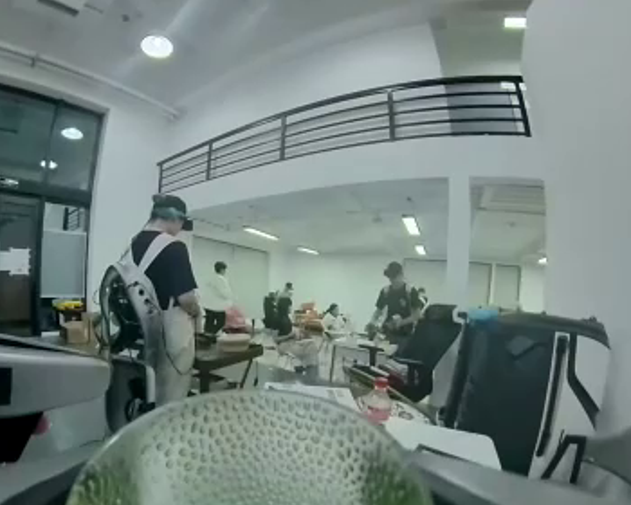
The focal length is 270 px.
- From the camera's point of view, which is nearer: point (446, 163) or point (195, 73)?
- Point (446, 163) is nearer the lens.
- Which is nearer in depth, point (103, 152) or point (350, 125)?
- Point (350, 125) sits closer.
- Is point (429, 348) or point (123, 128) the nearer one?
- Point (429, 348) sits closer.
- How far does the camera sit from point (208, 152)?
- It's 4.82 m away.
